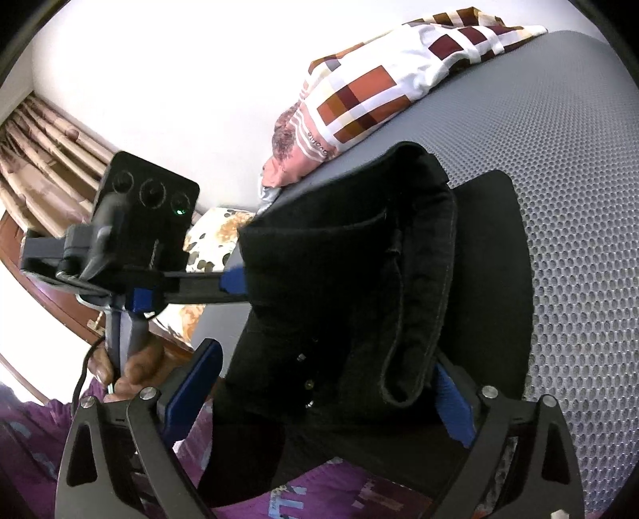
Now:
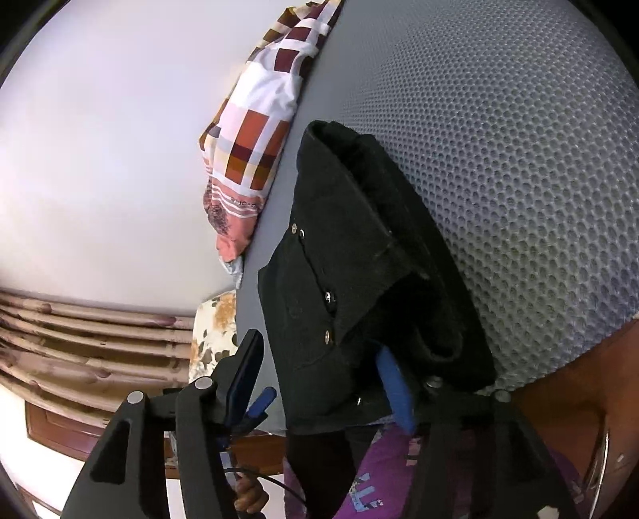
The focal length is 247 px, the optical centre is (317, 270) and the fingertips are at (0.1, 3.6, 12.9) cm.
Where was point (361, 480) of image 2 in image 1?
[293, 489]
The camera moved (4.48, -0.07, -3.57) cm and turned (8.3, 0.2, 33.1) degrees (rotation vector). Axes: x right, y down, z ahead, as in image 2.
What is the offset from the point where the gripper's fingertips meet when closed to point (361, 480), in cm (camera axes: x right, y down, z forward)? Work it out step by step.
Match in image 1: (293, 489)
Lens distortion: too large to triangulate
Estimated depth ≈ 14.5 cm
Right of the camera ≈ 3.6 cm
Down from the camera ≈ 17.2 cm
Offset = (right, down, depth) - fingertips = (3.6, 17.2, 14.5) - (0.1, 3.6, 12.9) = (3.5, 13.6, 1.6) cm
Would the fingertips close on that exact spot? no
